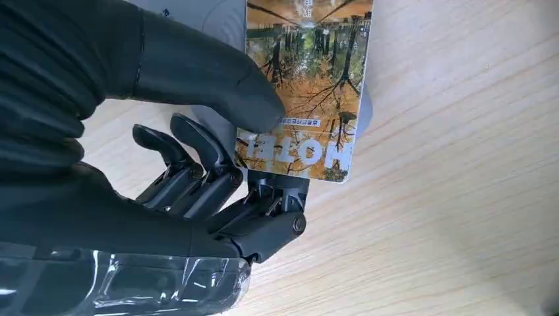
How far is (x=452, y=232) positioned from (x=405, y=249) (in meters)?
0.031

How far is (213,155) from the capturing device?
15.0 centimetres

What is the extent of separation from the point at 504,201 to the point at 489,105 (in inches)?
2.47

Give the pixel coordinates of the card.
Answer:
[304, 92]

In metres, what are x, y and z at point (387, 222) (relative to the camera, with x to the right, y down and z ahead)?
(0.071, 0.041, 0.187)

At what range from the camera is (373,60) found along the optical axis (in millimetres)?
154

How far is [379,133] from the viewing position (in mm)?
168

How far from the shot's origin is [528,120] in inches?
5.93

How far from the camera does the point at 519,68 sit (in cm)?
14.1

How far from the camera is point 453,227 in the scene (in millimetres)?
182

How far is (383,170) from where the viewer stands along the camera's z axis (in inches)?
6.89

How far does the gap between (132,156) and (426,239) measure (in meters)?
0.201

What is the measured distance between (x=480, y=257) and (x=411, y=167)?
0.276 ft

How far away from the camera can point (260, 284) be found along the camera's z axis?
218mm

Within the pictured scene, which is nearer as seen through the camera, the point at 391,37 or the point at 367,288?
the point at 391,37

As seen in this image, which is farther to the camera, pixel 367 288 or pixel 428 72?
pixel 367 288

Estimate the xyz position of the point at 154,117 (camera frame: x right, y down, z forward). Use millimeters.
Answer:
(-75, -26, 170)
